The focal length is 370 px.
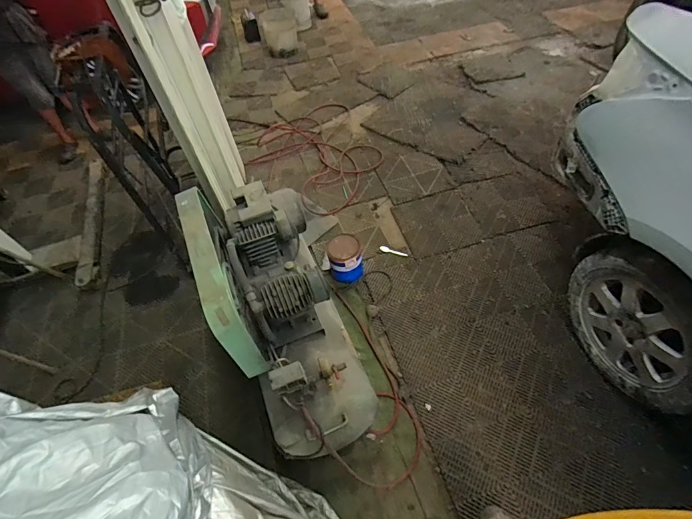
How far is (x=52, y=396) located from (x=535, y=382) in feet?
6.900

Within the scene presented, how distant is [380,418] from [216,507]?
71.4cm

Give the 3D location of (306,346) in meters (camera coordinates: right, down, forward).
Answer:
(-0.127, 0.277, 1.190)

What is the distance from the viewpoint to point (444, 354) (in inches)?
63.57

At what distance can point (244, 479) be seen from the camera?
3.585 feet

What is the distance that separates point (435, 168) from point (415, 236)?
568 mm

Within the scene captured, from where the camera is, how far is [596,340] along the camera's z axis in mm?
1471

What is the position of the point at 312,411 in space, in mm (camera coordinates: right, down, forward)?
(-96, 430, 1051)

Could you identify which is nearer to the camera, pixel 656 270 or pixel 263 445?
pixel 656 270

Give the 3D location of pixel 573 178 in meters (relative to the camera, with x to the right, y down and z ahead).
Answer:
(0.917, -0.327, 1.496)

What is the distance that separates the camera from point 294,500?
46.20 inches

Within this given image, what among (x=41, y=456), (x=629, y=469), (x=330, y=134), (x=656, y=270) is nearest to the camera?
(x=41, y=456)

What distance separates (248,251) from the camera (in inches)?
44.16

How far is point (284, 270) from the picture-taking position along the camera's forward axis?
1118 millimetres

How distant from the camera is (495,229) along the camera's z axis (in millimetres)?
2007

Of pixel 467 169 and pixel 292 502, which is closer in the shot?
pixel 292 502

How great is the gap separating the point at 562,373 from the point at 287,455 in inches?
45.51

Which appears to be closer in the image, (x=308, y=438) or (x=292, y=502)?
(x=308, y=438)

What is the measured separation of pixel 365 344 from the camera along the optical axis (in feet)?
5.449

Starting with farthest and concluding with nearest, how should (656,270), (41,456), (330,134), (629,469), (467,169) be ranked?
(330,134)
(467,169)
(629,469)
(656,270)
(41,456)

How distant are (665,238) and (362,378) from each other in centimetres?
97.4

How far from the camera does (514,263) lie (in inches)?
75.05

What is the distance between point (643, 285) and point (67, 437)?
5.629ft
